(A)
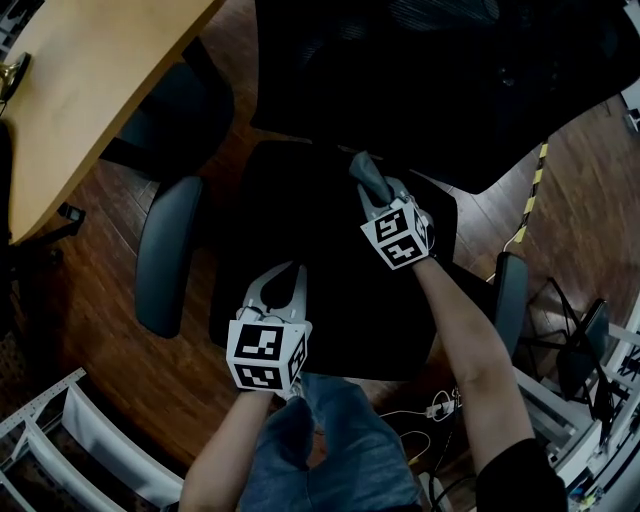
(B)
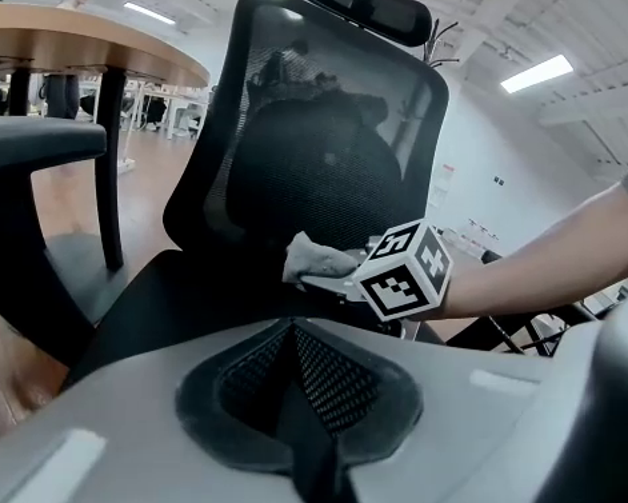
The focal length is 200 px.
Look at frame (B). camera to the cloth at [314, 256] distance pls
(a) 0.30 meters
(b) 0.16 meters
(a)
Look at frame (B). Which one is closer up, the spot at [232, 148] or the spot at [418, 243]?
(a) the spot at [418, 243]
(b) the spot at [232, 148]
(a)
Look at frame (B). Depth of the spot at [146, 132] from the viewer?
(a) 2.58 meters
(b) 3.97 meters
(a)
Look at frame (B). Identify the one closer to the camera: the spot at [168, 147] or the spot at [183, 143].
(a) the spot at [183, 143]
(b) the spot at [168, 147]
(b)
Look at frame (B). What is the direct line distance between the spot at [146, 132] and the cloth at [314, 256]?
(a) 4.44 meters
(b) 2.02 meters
(a)
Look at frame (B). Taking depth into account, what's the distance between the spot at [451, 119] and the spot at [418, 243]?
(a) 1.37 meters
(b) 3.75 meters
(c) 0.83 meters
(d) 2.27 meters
(b)
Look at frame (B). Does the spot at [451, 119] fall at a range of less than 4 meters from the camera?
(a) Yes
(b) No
(a)
